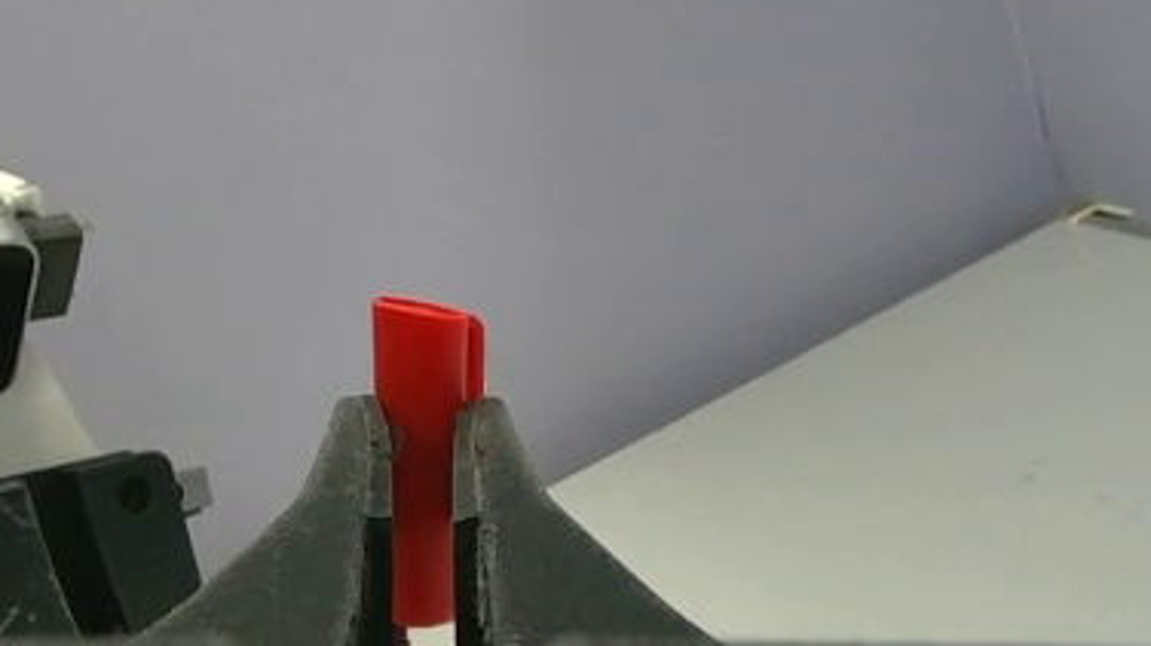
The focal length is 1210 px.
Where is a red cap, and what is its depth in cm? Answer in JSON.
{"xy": [427, 347], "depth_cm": 13.8}
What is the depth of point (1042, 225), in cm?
88.3
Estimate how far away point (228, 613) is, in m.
0.082
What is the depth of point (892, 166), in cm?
84.6
